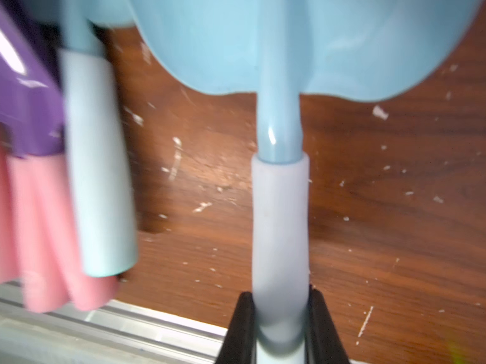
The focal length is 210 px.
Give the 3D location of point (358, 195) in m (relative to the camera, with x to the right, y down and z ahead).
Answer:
(0.063, 0.007, 0.108)

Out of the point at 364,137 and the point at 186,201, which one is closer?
the point at 364,137

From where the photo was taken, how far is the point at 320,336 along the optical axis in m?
0.061

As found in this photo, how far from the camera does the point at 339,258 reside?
0.120 meters

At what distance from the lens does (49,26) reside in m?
0.102

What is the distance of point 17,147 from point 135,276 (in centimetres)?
10.2

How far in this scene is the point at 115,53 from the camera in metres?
0.114

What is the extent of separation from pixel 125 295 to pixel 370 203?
191mm

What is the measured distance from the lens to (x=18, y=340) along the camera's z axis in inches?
9.10

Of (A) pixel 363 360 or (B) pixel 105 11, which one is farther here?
(A) pixel 363 360

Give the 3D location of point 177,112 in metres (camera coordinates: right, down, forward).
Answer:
(-0.034, -0.035, 0.118)

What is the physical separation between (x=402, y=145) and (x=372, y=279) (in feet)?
0.243

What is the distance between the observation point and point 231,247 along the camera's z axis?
0.138 meters

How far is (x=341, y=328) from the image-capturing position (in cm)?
13.1

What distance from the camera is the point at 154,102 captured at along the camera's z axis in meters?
0.119

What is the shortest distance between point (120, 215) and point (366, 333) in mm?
162

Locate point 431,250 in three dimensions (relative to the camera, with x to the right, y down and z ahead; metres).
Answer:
(0.103, 0.035, 0.104)

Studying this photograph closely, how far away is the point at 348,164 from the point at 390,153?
0.020m

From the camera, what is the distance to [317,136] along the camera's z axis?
0.343 ft

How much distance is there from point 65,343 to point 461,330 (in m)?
0.317

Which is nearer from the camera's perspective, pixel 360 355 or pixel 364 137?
pixel 364 137
